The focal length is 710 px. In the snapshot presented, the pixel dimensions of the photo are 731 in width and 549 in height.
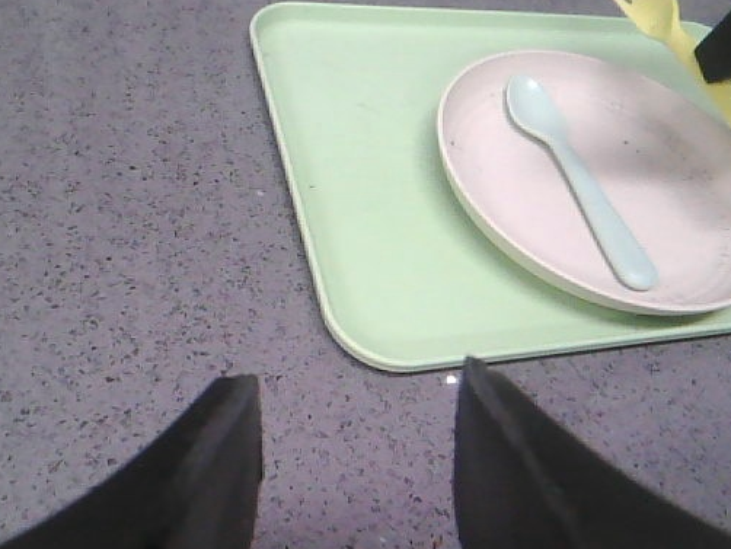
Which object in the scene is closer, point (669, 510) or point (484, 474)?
point (669, 510)

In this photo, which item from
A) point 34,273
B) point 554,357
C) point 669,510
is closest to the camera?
point 669,510

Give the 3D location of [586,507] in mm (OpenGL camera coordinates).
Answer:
(23, -24, -75)

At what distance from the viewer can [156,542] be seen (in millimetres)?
72

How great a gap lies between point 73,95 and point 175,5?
0.354 ft

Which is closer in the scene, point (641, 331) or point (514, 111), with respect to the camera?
point (641, 331)

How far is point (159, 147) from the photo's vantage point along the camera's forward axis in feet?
1.213

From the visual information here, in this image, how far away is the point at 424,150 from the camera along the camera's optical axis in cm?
41.3

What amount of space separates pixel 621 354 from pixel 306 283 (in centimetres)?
15.8

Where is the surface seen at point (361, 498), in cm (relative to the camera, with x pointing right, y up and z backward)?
(-0.1, -8.7, -28.1)

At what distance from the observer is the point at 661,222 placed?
415 mm

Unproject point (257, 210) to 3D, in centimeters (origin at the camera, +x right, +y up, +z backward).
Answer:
(-5.5, 3.2, -35.8)

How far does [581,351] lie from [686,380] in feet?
0.176

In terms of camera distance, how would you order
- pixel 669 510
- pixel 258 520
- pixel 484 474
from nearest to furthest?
pixel 669 510 → pixel 484 474 → pixel 258 520

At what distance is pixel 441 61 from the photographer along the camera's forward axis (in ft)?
1.547

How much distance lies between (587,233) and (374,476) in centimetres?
19.0

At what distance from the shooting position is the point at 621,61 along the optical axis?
52.2 cm

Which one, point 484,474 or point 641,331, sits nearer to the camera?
point 484,474

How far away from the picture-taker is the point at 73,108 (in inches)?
14.66

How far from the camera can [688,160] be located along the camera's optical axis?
451 millimetres

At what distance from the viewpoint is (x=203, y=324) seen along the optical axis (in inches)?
12.25

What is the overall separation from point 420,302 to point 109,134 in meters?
0.182

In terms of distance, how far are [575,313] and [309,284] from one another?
5.32 inches
